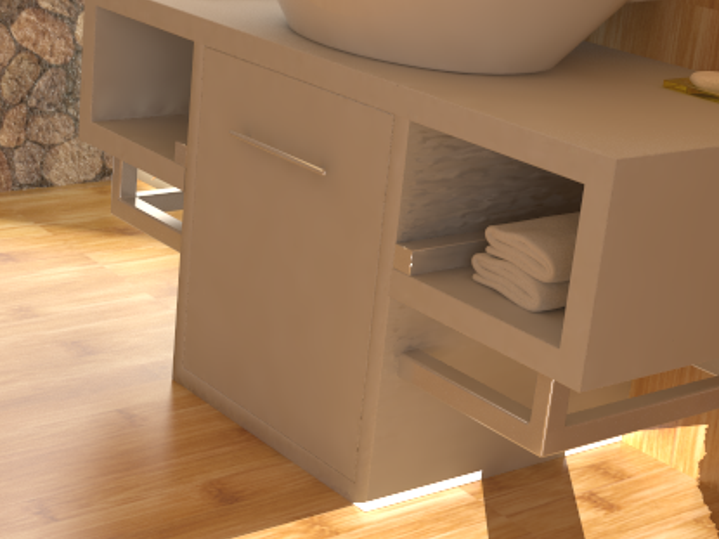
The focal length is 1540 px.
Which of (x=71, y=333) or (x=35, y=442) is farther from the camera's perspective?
(x=71, y=333)

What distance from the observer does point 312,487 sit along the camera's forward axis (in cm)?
209

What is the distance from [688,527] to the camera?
2097mm

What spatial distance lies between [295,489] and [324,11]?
0.64 meters

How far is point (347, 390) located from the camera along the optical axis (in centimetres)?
203

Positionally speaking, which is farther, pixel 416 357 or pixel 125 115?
pixel 125 115

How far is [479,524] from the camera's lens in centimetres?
204

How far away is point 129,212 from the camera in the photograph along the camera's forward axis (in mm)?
2478

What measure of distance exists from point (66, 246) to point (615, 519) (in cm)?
129

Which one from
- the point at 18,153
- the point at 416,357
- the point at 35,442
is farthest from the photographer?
the point at 18,153

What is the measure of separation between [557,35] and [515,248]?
300 millimetres

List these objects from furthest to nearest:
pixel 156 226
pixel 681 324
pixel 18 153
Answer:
pixel 18 153 → pixel 156 226 → pixel 681 324

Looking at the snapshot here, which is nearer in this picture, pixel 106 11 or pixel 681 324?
pixel 681 324

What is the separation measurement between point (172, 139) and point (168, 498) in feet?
2.14

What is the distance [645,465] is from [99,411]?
801mm

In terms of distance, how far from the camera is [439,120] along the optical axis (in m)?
1.82

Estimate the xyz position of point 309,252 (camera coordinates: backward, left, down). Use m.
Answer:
(-2.06, 0.07, -0.02)

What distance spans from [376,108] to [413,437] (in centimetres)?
45

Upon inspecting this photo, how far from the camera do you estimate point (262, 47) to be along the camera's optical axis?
6.83 feet

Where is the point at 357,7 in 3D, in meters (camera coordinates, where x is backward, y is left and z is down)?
(-1.96, 0.00, -0.33)

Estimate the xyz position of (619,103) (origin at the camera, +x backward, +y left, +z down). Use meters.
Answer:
(-1.89, -0.31, -0.20)

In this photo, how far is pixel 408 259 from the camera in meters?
1.90

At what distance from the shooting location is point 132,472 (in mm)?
2072
